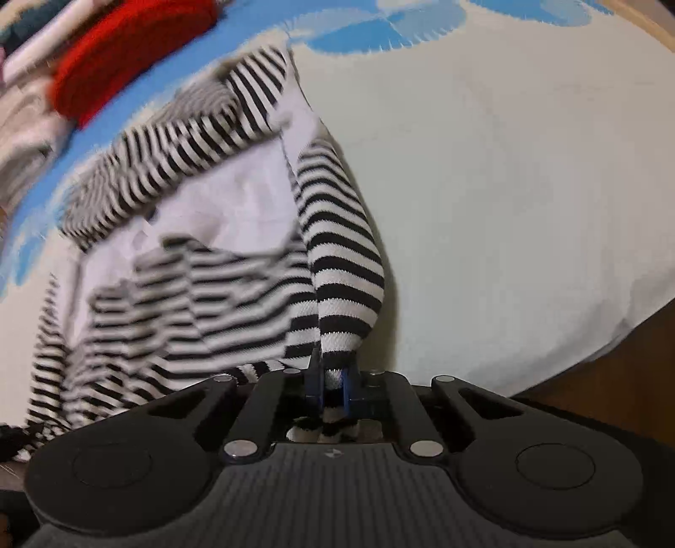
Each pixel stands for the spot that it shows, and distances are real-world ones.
(1) How far off is point (408, 38) from point (270, 528)? A rough figure will do.
Solution: I get 47 cm.
(2) How far off is point (476, 241) from point (168, 187)? A rough figure will do.
Solution: I get 32 cm.
(3) How far off is point (458, 142) from point (379, 78)? A rough figure will do.
Solution: I get 14 cm.
(4) Which of the two, point (458, 142) or point (168, 187), is further from the camera?
Solution: Point (168, 187) lies farther out.
(5) closest to cam between point (476, 241) and point (252, 246)?
Solution: Should be point (476, 241).
